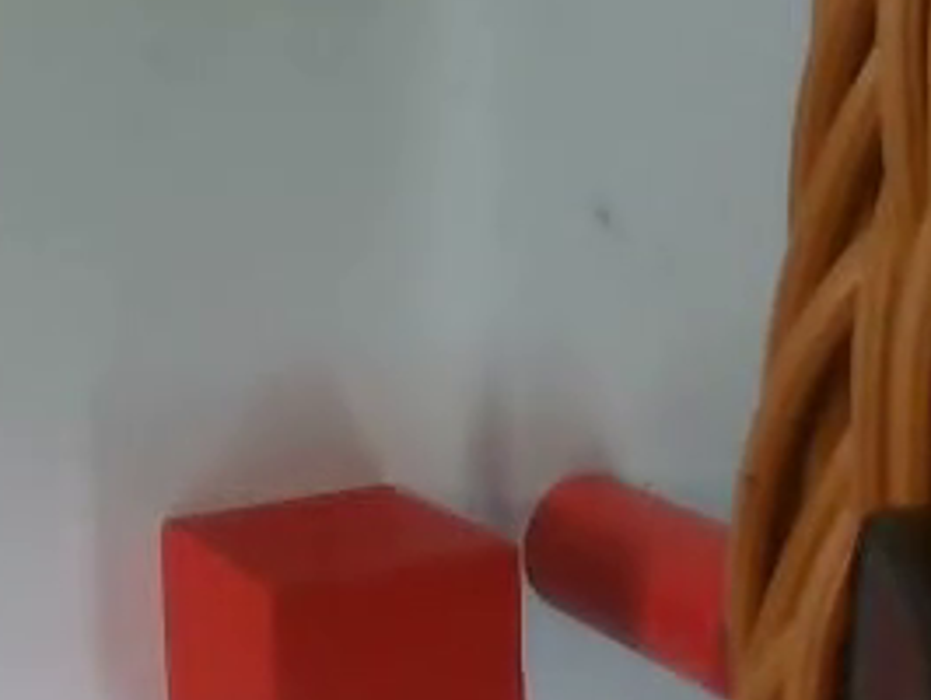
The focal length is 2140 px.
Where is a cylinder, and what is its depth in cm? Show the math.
Pixel: (628, 565)
Endpoints: (609, 637), (675, 506)
Size in the image = √((675 − 609)² + (637 − 506)²) = 147 px
Real size ≈ 2.8 cm
Depth = focal length × real size ÷ size in the image = 2140 × 2.8 ÷ 147 = 40.8 cm
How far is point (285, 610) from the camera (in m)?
0.359
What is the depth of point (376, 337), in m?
0.420
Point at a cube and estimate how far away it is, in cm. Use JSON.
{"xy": [351, 659], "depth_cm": 36.4}
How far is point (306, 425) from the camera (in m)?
0.415
